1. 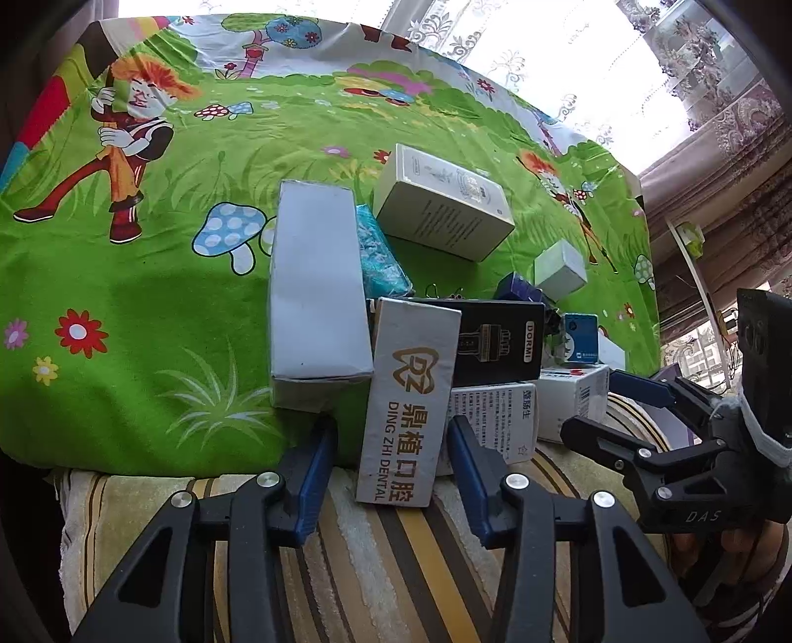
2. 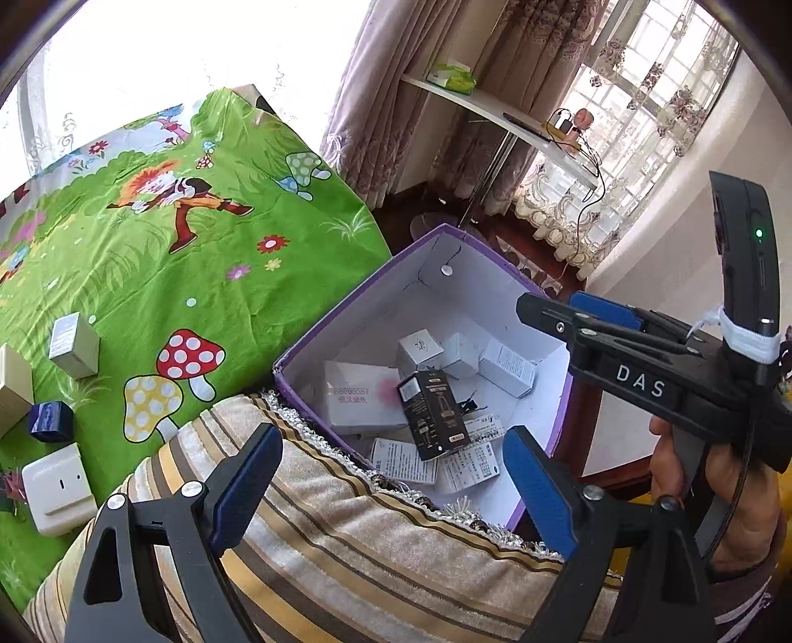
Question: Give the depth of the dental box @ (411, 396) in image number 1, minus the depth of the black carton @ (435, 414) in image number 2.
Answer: -18.6 cm

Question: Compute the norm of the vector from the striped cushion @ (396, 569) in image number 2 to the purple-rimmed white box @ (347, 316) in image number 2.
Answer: about 24.1 cm

